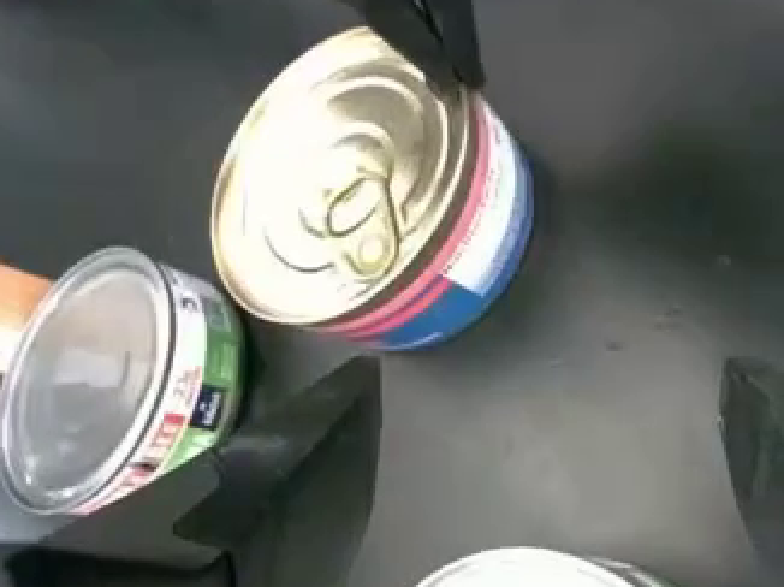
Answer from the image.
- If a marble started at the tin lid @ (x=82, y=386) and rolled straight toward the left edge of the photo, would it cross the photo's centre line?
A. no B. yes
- A. no
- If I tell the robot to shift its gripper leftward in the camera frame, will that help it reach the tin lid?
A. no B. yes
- B. yes
